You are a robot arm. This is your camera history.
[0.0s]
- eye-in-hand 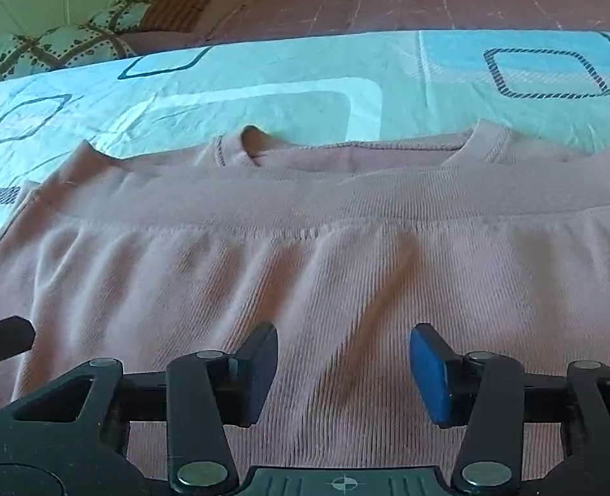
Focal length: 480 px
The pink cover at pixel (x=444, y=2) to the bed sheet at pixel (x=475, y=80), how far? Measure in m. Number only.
1.085
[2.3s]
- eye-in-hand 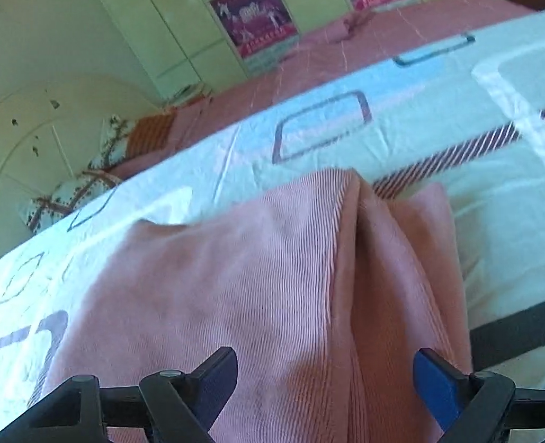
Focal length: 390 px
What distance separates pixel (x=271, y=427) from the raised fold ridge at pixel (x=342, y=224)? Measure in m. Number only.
0.094
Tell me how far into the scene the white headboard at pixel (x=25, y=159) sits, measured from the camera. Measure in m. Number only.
1.367
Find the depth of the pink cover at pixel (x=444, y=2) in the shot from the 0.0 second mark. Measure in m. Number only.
1.254
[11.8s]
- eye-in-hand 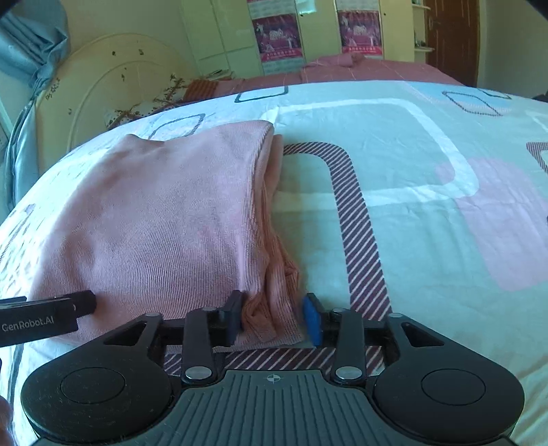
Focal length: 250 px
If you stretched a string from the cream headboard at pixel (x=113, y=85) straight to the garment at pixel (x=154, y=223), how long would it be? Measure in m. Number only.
1.284
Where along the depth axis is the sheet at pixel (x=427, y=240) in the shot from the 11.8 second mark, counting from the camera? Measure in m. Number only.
0.163
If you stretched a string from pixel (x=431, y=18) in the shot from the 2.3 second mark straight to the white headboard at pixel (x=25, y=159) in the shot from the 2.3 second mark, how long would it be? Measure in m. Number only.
1.665
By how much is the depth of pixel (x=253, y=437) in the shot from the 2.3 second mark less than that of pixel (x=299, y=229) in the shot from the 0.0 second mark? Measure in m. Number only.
0.127
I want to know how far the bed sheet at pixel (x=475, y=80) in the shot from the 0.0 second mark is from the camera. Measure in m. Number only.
0.374
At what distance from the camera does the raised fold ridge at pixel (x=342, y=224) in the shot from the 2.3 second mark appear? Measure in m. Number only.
0.179
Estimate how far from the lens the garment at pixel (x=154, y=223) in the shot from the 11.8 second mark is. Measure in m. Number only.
0.178
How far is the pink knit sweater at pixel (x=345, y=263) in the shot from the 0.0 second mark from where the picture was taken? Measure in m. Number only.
0.229
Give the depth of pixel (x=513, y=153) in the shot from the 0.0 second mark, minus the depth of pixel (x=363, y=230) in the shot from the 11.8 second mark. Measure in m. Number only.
0.101
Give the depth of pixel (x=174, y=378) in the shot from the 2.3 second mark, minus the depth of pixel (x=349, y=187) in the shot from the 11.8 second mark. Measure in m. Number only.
-0.123
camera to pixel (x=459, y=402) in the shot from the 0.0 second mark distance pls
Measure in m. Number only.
0.094
